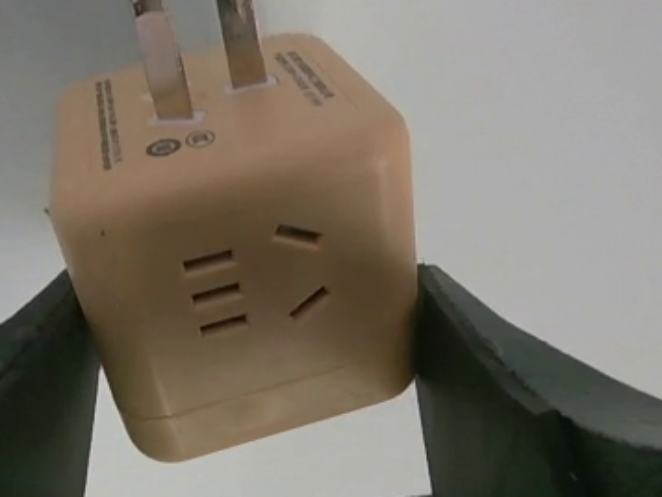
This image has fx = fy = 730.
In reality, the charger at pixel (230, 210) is 56 mm wide.
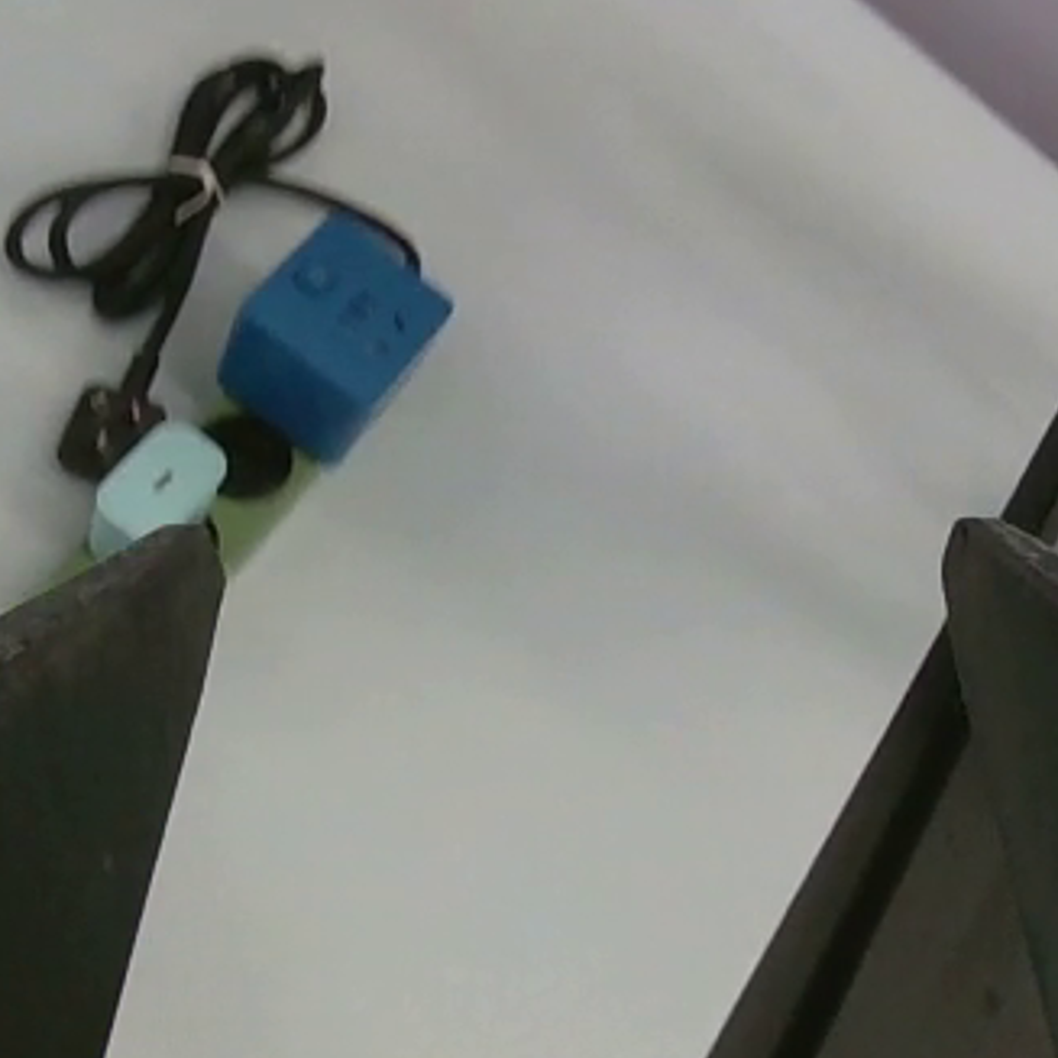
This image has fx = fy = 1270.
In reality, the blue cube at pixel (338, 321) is 59 mm wide.
